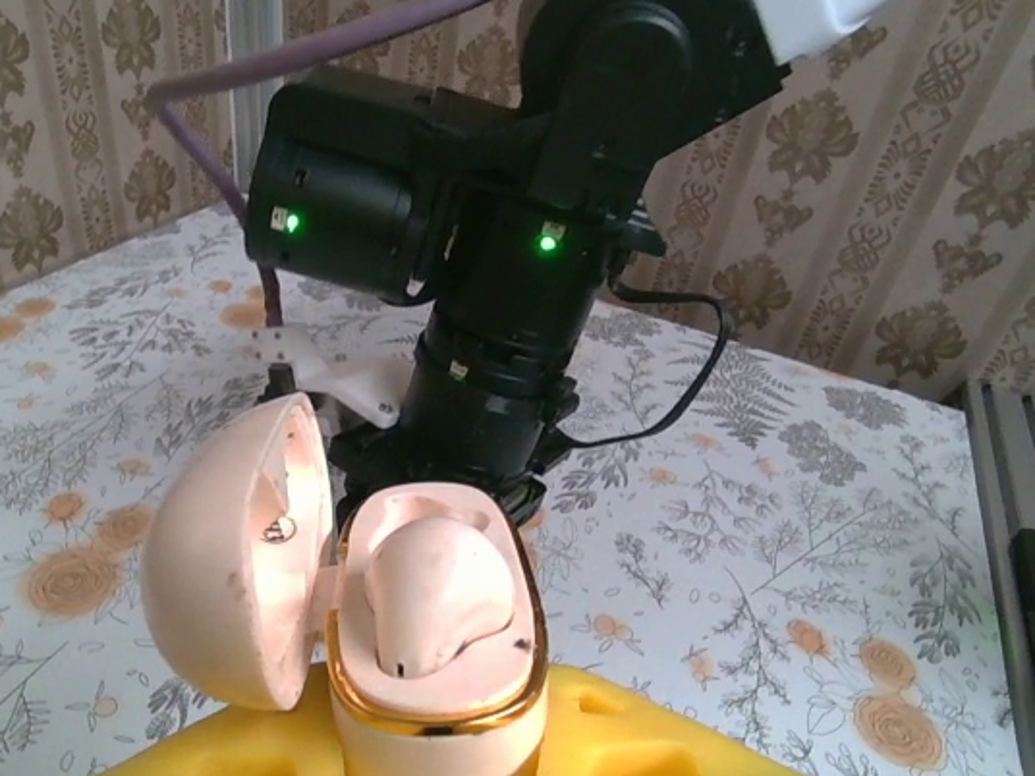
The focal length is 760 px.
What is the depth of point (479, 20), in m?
0.672
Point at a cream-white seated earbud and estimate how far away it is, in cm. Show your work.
Position in the image: (439, 578)
Edge pixels: (376, 625), (497, 550)
Size in the image = sqrt((497 - 376)^2 + (625 - 550)^2) = 142 px
Physical size: about 1.4 cm
Distance = focal length * physical size / size in the image = 760 * 1.4 / 142 = 7.5 cm
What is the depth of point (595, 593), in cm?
39.8
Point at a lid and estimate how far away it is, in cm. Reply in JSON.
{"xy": [240, 531], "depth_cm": 6.4}
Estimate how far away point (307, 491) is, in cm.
10.1
